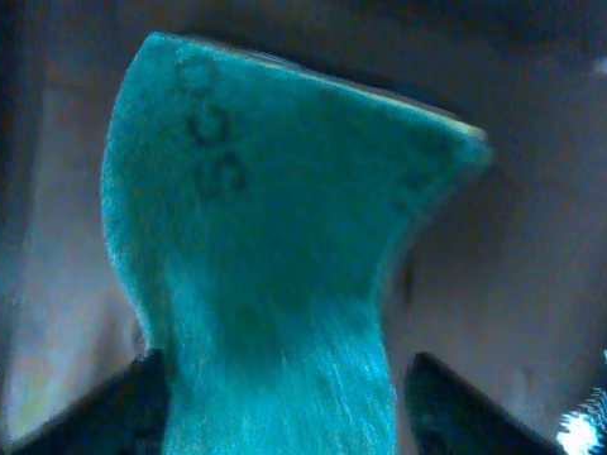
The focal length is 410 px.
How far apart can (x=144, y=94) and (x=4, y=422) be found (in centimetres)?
11.2

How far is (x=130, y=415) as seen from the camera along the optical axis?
0.235 feet

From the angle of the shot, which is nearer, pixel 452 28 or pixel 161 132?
pixel 161 132

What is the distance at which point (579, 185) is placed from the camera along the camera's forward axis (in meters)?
0.103

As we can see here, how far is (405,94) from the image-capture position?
96mm

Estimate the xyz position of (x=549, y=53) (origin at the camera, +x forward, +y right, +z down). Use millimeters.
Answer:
(94, 56, -39)

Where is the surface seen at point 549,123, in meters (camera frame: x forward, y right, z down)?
(0.098, 0.058, -0.025)

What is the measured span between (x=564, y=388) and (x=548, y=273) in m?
0.037

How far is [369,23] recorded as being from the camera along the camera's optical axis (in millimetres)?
92

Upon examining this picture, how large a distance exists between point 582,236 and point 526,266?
1.5 cm

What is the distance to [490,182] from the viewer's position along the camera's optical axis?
0.334 feet

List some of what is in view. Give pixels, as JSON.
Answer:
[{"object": "green sponge", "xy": [259, 253]}]

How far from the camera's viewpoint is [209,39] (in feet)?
0.302

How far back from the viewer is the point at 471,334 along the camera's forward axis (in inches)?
4.45

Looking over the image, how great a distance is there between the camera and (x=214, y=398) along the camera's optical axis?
0.088 m

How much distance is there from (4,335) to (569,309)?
154mm

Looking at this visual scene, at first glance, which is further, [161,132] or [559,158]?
[559,158]

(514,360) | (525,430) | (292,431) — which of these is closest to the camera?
(525,430)
